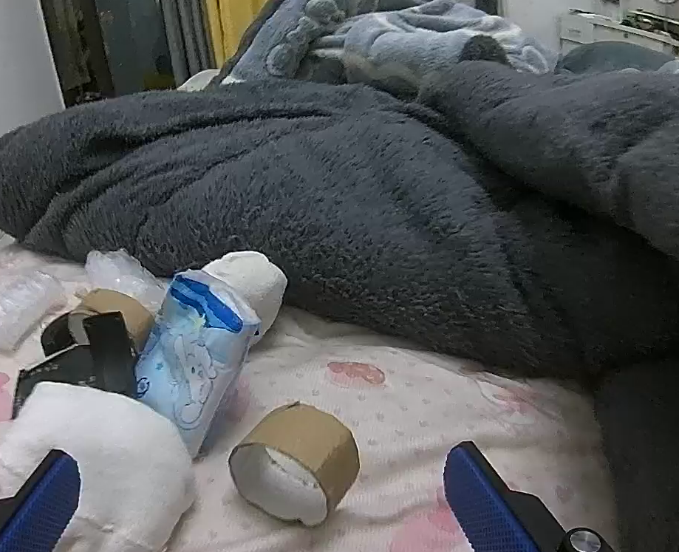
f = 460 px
larger camera distance the spot at [339, 461] or the spot at [15, 295]:
spot at [15, 295]
deeper of the spot at [179, 29] and the spot at [92, 55]:
spot at [92, 55]
the spot at [569, 281] observed depth (cm):
20.9
the spot at [1, 109] z-depth (cm):
145.5
